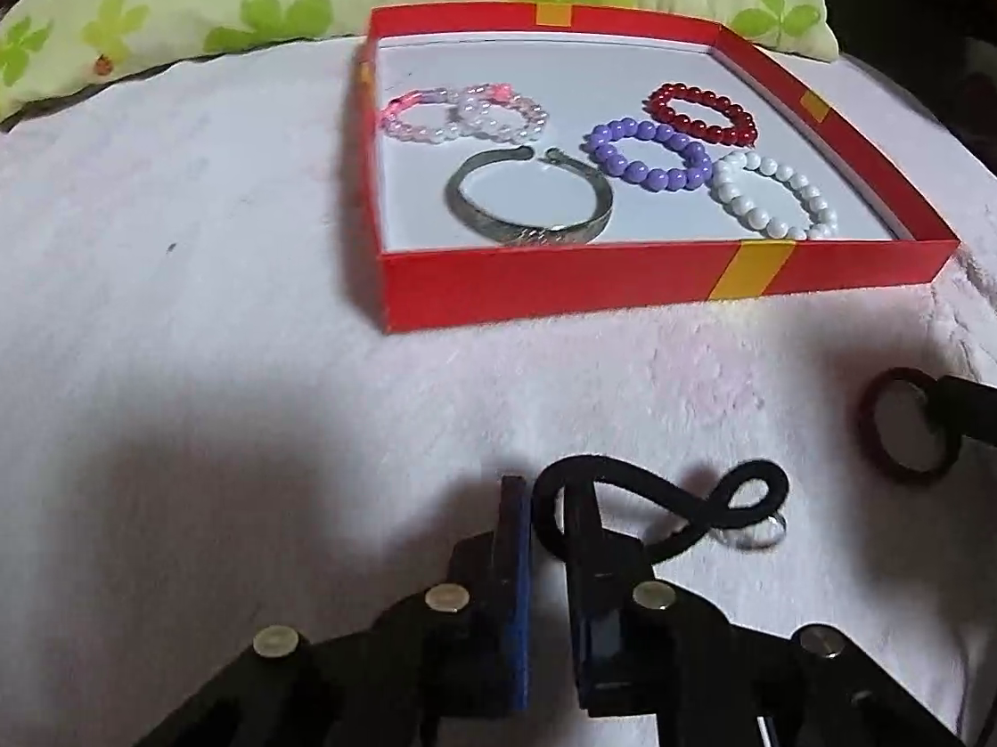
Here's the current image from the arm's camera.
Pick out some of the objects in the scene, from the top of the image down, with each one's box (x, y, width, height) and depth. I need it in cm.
1. red bead bracelet: [644, 83, 113, 64], 26.7 cm
2. purple bead bracelet: [584, 118, 129, 73], 22.9 cm
3. silver bangle: [445, 145, 169, 101], 18.9 cm
4. white bead bracelet: [711, 151, 127, 89], 22.1 cm
5. silver ring: [713, 511, 75, 41], 13.9 cm

